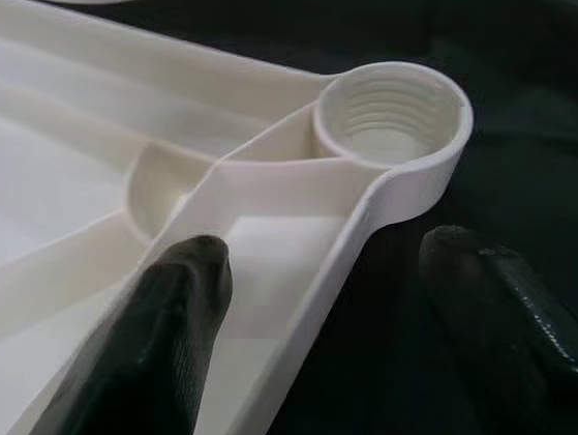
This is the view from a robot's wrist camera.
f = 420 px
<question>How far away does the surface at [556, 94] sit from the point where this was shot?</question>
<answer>The depth is 176 millimeters.</answer>
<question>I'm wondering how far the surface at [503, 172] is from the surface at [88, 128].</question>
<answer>Somewhere around 176 millimeters.</answer>
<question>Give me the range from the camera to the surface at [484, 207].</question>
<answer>Maybe 151 millimeters.</answer>
